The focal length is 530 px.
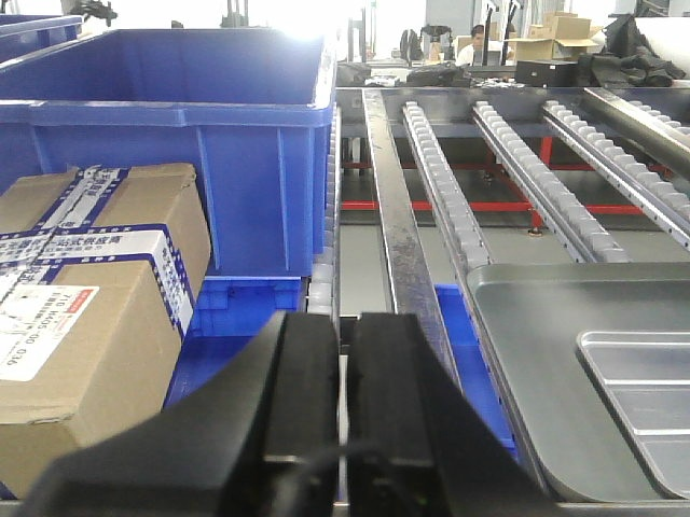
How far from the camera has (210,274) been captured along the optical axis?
50.2 cm

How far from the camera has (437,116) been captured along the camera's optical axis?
1.088 metres

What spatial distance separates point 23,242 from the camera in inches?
14.45

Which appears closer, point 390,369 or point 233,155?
point 390,369

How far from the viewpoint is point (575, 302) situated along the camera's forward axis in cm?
46.5

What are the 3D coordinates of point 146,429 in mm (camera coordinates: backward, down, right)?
(-70, 26, -24)

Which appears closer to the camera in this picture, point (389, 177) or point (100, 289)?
point (100, 289)

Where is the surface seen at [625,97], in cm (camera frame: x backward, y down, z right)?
(-105.2, -27.0, 57.5)

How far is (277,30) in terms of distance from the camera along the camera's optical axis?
2.713 feet

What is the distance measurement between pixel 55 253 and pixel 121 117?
0.373 feet

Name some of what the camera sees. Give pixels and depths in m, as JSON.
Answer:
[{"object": "blue box", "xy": [195, 141], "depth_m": 0.428}]

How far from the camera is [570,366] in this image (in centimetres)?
39.6

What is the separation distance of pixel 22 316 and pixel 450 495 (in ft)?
0.999

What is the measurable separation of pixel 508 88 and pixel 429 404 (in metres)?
1.105

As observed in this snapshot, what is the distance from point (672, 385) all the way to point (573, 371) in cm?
7.0

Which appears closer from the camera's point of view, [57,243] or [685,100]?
[57,243]

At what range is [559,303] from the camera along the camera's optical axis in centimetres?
46.5

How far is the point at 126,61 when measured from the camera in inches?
33.90
